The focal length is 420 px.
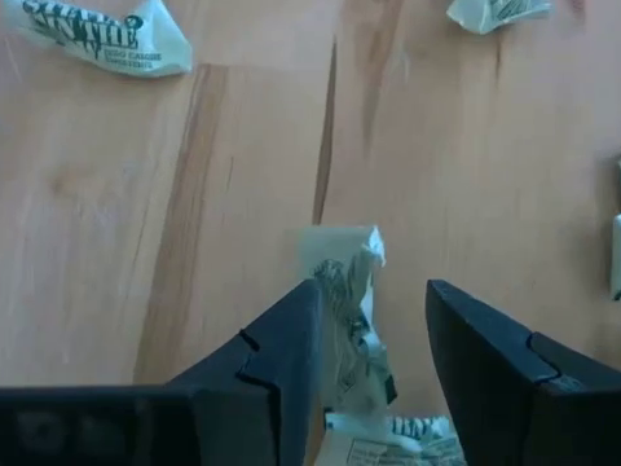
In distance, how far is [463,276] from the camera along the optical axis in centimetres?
11.9

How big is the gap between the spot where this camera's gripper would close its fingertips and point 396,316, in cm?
1.2

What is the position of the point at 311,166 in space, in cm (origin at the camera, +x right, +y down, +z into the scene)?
(0.0, -2.0, 13.0)

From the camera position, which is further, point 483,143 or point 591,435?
point 483,143

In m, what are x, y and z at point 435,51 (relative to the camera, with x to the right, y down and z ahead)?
(0.042, -0.061, 0.138)

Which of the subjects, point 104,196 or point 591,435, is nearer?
point 591,435

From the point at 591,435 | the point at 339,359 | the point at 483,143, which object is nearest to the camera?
the point at 591,435

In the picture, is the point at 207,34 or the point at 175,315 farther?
the point at 207,34

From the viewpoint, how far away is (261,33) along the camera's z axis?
143 mm

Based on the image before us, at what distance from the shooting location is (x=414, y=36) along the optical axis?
0.460 ft

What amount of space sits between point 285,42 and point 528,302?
0.113 meters

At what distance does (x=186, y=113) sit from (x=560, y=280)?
0.125 metres

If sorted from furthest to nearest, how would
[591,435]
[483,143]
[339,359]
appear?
1. [483,143]
2. [339,359]
3. [591,435]

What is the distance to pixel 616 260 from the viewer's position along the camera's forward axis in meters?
0.112

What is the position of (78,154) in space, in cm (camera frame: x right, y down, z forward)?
(-7.1, -2.4, 13.5)

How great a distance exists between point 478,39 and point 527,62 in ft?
0.060

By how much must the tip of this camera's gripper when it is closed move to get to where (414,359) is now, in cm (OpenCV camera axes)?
(1.0, 1.7, 0.6)

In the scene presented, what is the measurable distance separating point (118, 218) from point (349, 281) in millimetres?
72

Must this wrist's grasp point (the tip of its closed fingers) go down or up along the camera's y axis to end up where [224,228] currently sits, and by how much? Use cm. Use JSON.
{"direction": "up", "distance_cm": 1.9}

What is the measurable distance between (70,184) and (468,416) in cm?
12.6

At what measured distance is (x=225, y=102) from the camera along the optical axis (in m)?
0.137

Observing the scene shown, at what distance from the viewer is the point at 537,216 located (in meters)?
0.122

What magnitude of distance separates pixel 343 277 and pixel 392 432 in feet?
0.131

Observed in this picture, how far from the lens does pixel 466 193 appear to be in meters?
0.125

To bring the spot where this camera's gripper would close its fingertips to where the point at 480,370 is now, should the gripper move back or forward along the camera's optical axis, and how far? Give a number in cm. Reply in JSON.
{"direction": "back", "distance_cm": 3.3}

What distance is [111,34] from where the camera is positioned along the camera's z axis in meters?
0.132

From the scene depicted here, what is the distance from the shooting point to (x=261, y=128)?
13.4cm
